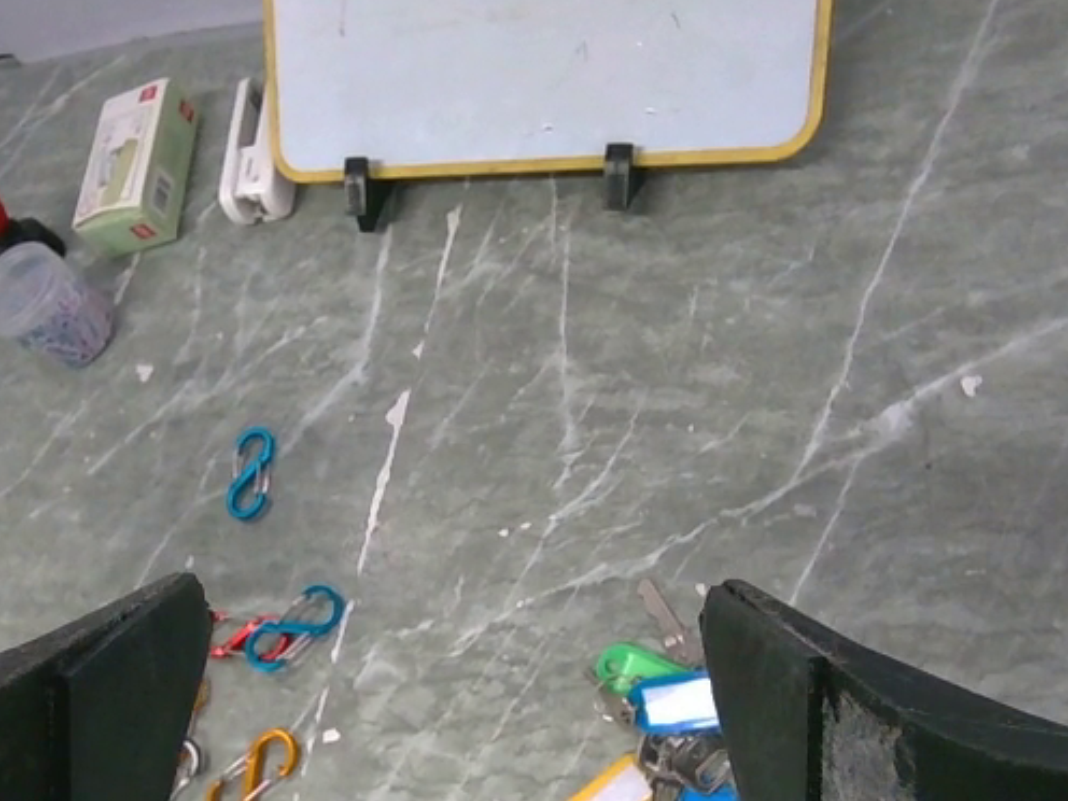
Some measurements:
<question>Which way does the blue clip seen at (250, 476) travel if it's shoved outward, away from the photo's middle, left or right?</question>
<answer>left</answer>
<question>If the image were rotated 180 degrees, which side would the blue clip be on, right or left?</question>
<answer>right</answer>
